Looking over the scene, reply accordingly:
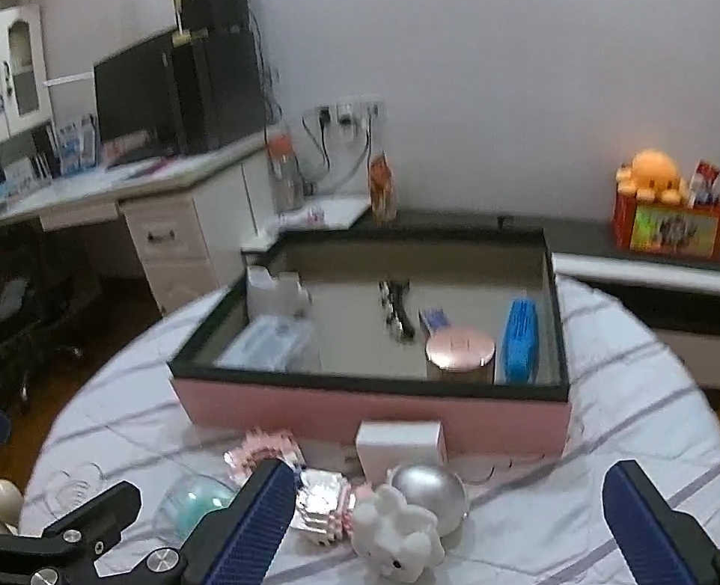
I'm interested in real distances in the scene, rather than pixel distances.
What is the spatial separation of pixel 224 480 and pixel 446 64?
1330mm

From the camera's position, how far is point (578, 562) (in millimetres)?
193

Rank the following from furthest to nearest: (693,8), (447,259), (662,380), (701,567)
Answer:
(693,8) > (447,259) > (662,380) > (701,567)

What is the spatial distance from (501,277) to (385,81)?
112.7cm

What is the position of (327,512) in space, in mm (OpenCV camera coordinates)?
(-21, 119, 234)

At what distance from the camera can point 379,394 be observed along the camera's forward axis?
274 millimetres

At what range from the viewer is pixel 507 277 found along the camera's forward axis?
0.457 meters

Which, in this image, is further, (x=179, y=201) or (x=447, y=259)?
(x=179, y=201)

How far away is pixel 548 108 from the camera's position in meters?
1.228

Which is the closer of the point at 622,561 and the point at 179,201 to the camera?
the point at 622,561

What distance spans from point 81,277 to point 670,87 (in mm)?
2820

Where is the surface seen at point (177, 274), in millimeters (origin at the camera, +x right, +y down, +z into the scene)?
(-561, -64, 1335)

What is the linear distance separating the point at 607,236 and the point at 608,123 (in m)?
0.355

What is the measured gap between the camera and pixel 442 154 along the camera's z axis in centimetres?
142.2

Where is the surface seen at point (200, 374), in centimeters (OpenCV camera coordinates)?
(-11.6, 5.5, 31.5)

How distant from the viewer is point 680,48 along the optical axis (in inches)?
38.17

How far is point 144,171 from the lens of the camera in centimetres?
132.3

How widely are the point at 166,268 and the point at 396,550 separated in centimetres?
131.3

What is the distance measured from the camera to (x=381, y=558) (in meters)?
0.201

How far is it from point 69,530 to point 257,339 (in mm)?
252

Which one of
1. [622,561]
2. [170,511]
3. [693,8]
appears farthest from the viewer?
[693,8]

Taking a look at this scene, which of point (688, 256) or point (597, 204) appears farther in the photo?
point (597, 204)

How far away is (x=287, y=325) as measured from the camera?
380 millimetres
